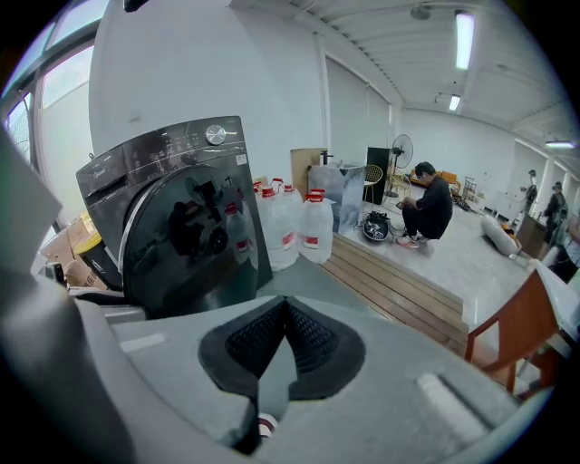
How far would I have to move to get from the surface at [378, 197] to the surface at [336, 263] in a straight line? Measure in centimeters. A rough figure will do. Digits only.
200
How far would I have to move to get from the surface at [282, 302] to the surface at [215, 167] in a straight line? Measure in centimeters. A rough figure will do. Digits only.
45
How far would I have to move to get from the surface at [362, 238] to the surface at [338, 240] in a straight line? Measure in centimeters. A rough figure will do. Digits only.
41
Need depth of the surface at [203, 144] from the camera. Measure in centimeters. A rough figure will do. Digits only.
34
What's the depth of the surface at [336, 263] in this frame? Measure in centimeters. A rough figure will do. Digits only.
101
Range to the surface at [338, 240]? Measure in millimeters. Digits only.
1348
